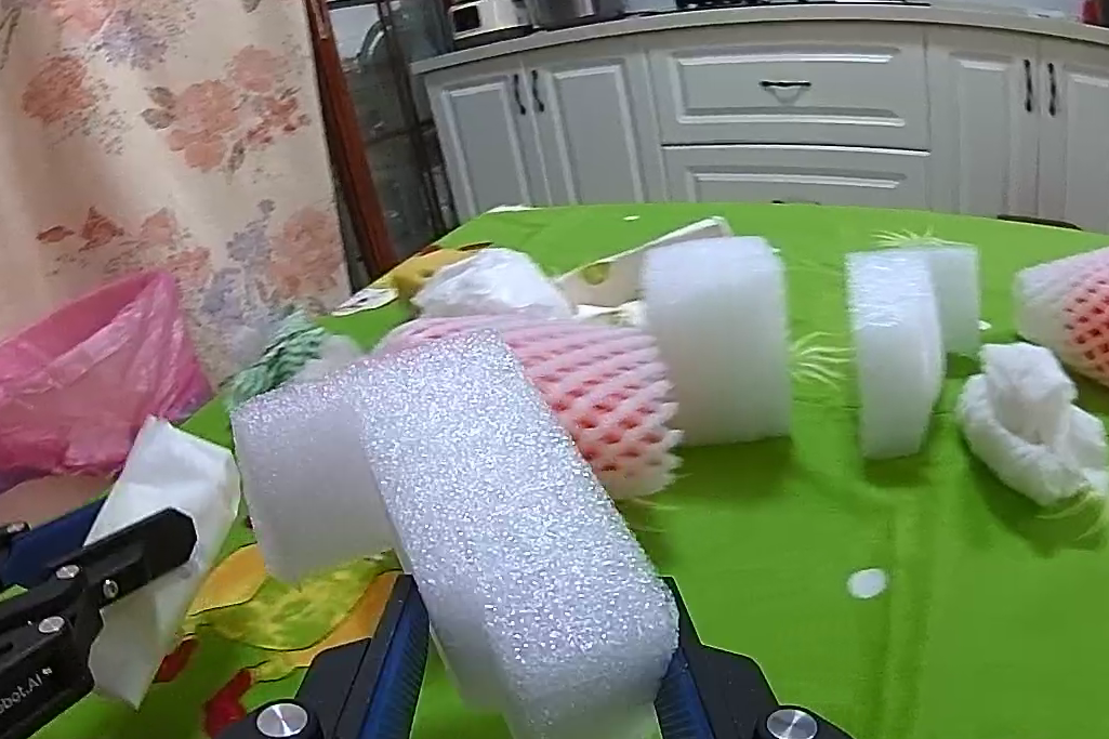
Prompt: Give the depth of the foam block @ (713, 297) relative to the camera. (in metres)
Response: 0.221 metres

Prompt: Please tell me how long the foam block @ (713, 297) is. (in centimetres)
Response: 7.7 centimetres

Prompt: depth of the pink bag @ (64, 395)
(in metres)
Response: 0.324 metres

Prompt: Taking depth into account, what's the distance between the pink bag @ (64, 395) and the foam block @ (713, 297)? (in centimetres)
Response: 35.3 centimetres

